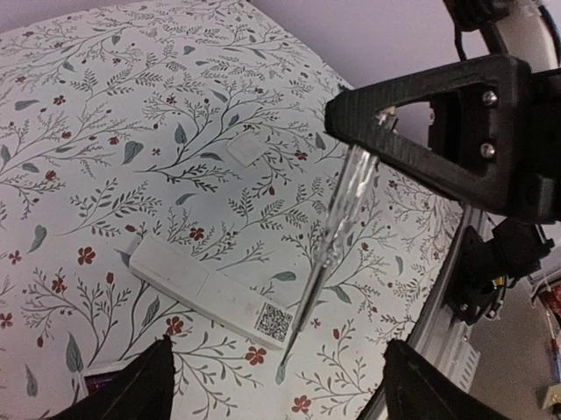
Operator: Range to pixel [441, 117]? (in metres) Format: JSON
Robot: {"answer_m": 0.123}
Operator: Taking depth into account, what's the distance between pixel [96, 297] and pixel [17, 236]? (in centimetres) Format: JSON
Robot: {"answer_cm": 9.5}
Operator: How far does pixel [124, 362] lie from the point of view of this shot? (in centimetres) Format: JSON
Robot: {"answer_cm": 18.4}
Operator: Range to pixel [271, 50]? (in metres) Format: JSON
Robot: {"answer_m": 0.507}
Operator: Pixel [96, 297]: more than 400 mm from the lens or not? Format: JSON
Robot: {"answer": false}
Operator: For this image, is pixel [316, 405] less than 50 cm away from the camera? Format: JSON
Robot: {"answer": true}
